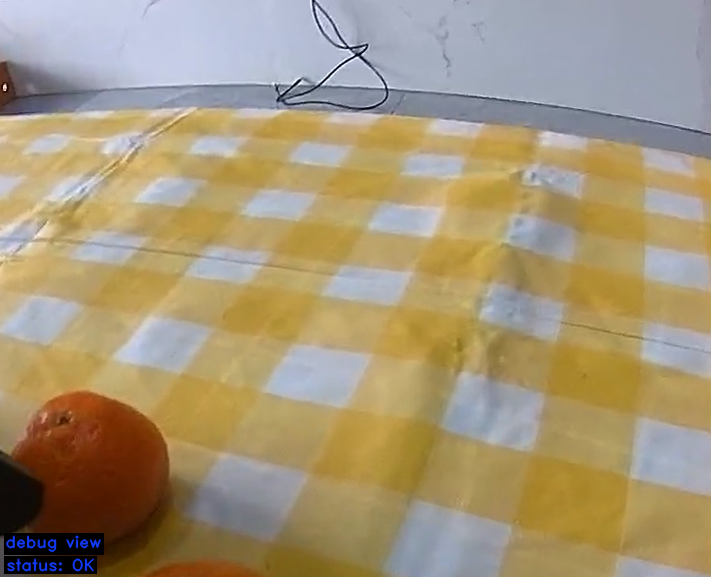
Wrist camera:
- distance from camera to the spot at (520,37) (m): 1.50
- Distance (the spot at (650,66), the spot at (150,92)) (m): 1.15
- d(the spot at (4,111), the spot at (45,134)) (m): 1.58
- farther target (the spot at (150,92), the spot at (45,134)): spot at (150,92)
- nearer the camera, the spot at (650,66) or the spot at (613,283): spot at (613,283)
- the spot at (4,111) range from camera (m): 1.84
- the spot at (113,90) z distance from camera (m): 1.82
